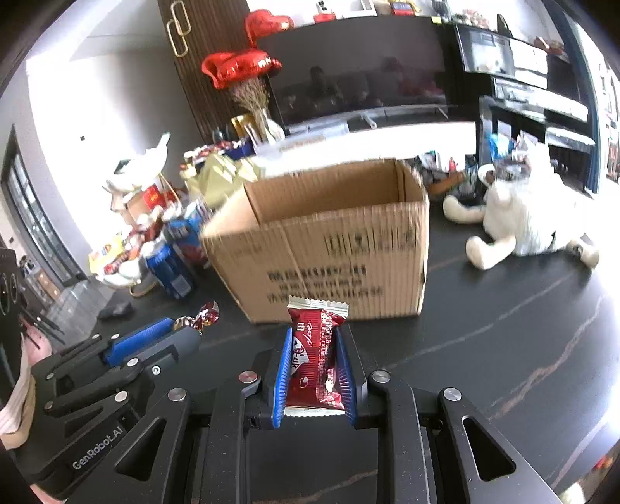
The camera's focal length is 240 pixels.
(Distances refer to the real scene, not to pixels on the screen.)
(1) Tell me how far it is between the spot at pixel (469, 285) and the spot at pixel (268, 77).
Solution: Roughly 1630 mm.
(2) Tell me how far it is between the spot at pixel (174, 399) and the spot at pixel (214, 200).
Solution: Roughly 501 mm.
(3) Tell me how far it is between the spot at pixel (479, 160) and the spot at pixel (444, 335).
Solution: Roughly 1534 mm.
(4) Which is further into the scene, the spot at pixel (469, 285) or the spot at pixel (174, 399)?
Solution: Probably the spot at pixel (469, 285).
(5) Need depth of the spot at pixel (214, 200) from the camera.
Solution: That's 488 mm.
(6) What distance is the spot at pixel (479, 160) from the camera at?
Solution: Its depth is about 1177 mm.
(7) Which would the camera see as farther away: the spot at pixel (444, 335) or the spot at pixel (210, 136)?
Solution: That would be the spot at pixel (210, 136).
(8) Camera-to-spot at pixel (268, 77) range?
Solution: About 1177 mm.
